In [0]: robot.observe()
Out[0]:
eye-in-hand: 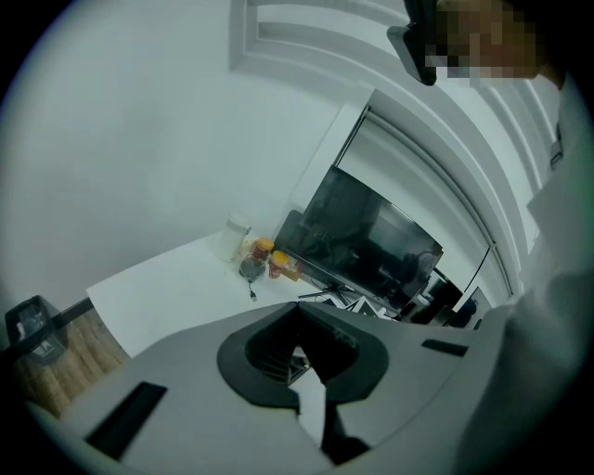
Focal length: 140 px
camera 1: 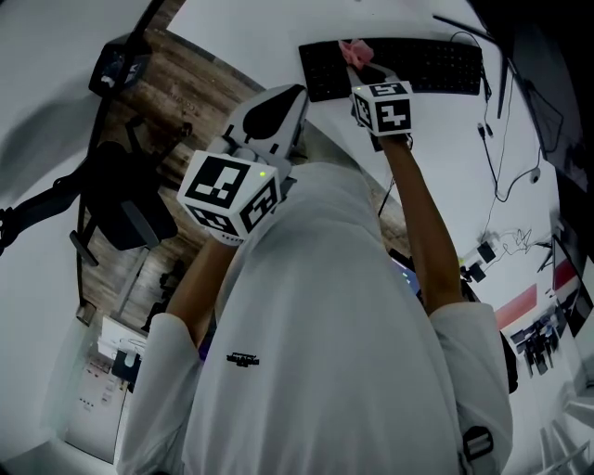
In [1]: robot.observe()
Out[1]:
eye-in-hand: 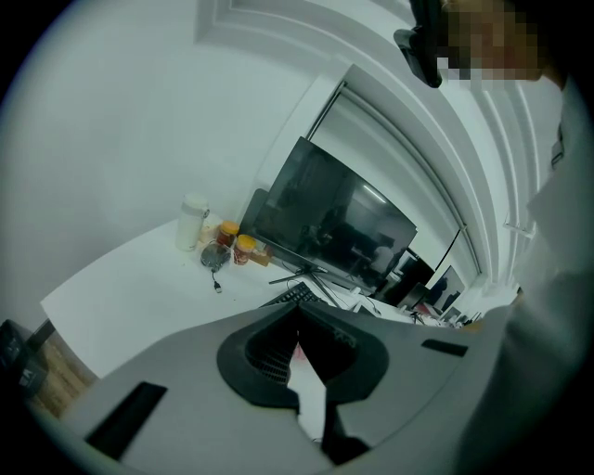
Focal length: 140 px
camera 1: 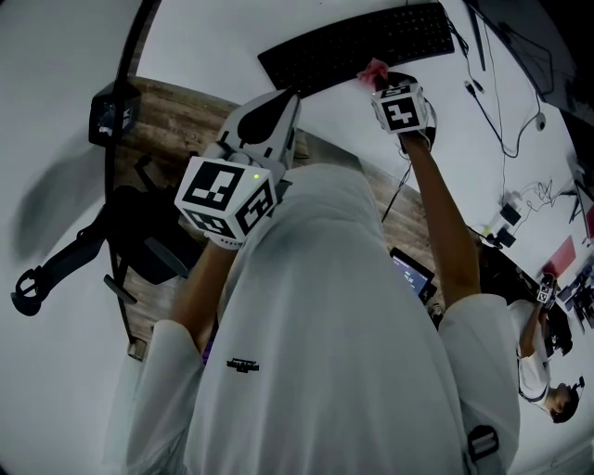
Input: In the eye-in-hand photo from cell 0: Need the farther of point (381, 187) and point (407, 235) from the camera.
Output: point (381, 187)
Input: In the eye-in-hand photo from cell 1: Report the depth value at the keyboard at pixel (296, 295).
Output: ~43.3 centimeters
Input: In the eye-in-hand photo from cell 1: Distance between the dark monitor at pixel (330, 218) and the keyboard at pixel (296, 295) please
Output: ~28.2 centimeters
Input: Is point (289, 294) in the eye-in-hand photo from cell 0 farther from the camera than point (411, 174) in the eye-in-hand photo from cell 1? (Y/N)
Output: N
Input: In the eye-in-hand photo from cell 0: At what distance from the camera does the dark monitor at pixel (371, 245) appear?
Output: ~48.7 centimeters
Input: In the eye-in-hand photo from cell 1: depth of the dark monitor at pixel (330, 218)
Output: ~47.1 centimeters
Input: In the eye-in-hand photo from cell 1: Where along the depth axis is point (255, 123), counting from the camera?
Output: ~49.6 centimeters
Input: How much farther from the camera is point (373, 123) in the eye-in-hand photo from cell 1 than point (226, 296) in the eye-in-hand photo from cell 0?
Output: 32.7 centimeters
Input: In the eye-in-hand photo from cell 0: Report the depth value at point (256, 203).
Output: ~69.5 centimeters
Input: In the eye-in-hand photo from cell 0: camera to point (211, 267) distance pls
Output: ~40.6 centimeters
